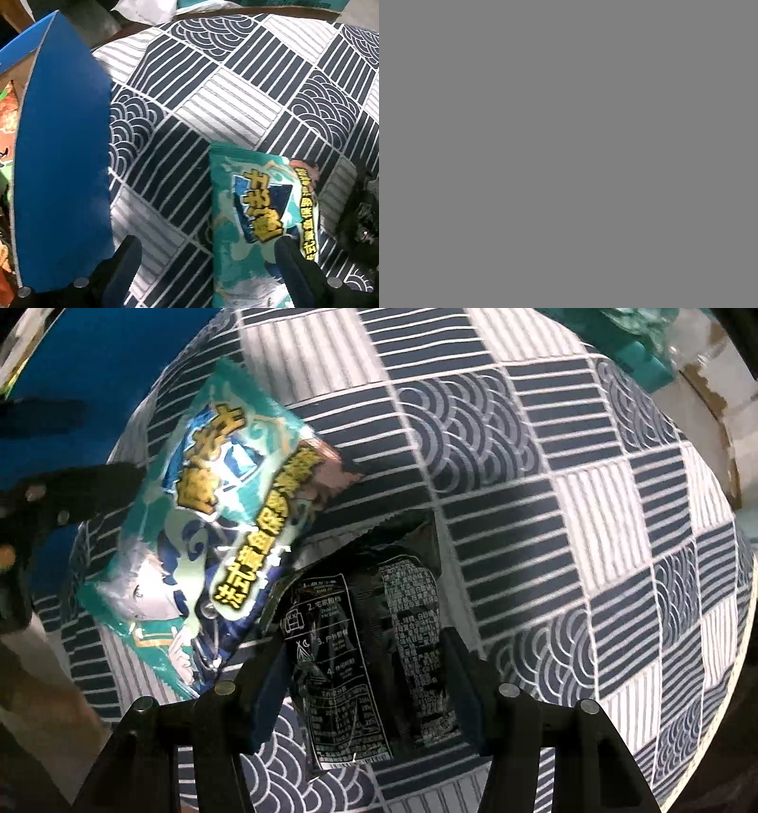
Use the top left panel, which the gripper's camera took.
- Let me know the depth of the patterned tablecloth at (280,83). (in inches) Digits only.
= 7.7
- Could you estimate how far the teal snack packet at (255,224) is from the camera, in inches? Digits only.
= 5.5
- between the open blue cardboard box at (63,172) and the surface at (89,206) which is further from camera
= surface at (89,206)
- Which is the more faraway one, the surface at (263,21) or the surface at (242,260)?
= surface at (263,21)
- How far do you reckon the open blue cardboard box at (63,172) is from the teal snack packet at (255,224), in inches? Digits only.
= 5.2
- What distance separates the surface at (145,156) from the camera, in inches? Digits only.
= 7.0
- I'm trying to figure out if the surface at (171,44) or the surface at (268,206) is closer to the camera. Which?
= surface at (268,206)
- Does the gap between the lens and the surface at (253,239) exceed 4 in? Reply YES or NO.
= YES
